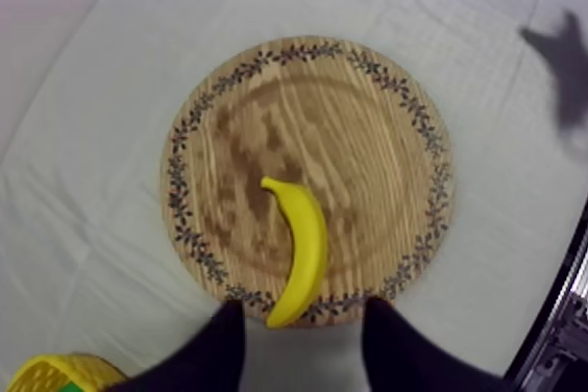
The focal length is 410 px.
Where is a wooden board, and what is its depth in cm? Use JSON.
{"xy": [308, 115], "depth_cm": 43.4}
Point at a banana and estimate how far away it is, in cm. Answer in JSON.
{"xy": [298, 203], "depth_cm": 40.7}
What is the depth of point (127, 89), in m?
0.474
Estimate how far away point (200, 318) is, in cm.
43.2
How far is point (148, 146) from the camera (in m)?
0.461
